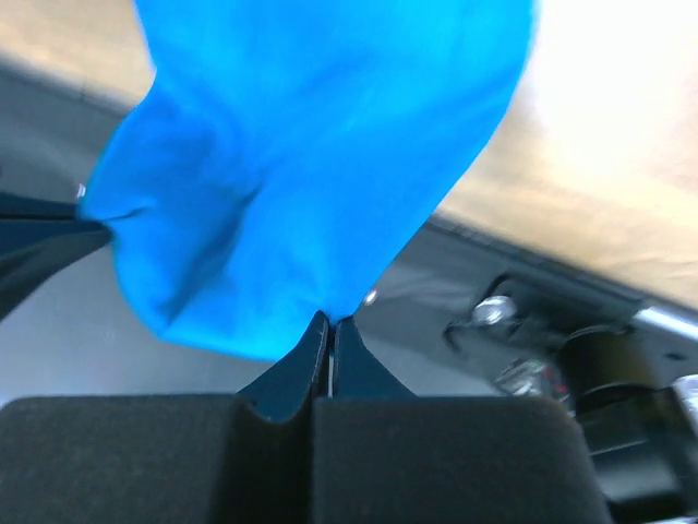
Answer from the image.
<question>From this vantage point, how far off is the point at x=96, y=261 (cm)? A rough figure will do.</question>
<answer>I'd say 38 cm.</answer>
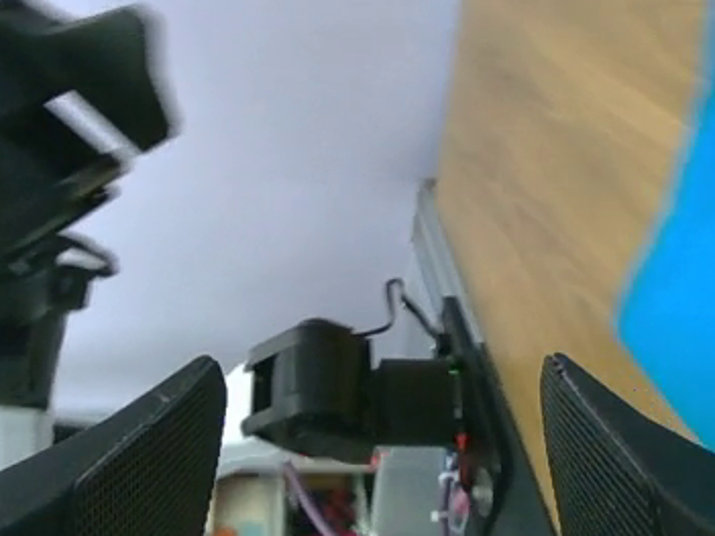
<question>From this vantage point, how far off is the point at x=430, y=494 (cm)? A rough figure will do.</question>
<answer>I'd say 68 cm.</answer>
